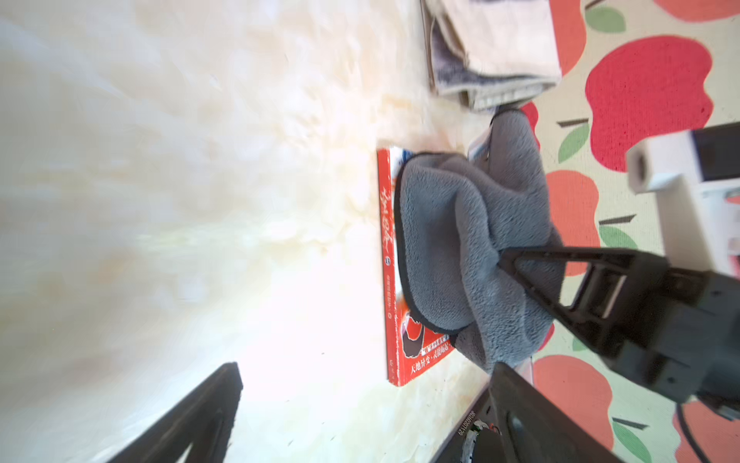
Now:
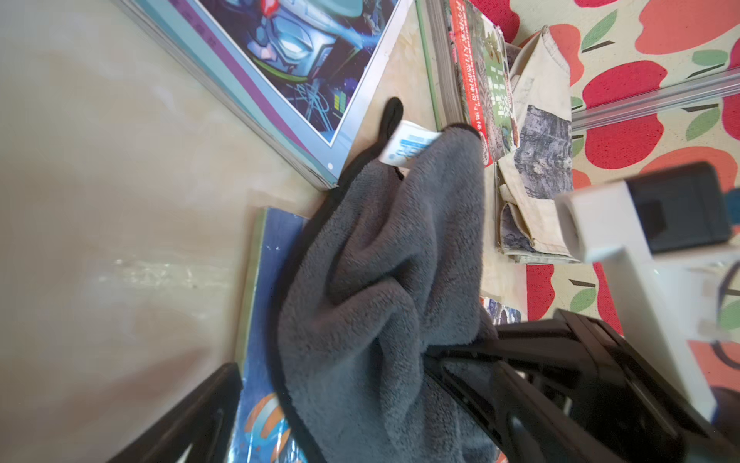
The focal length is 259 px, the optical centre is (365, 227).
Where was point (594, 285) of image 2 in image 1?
[588, 119]
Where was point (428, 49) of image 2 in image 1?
out of view
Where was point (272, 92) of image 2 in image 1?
out of view
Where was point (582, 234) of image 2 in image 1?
moved
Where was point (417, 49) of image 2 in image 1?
out of view
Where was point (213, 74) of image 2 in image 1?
out of view
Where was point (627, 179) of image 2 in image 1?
moved
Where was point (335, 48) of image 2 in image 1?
out of view
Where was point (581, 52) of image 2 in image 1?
out of view
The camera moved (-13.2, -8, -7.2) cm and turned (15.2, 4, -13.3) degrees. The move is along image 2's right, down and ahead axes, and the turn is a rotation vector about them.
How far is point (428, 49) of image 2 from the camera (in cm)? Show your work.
Same point in image 1: out of view, so can't triangulate
Estimated depth ≈ 26.6 cm
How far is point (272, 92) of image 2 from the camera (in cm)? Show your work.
Same point in image 1: out of view, so can't triangulate
Estimated depth ≈ 12.6 cm
